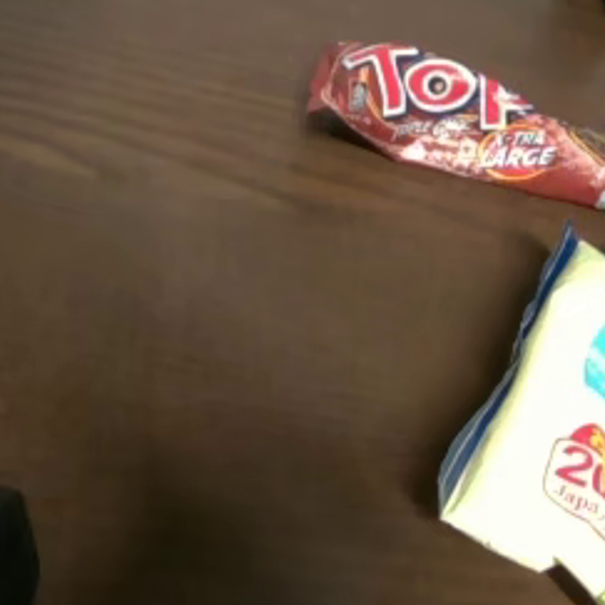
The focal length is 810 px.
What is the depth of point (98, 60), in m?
0.336
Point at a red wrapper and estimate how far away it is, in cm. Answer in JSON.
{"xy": [439, 115], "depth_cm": 33.3}
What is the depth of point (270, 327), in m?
0.272
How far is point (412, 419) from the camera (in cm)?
26.4
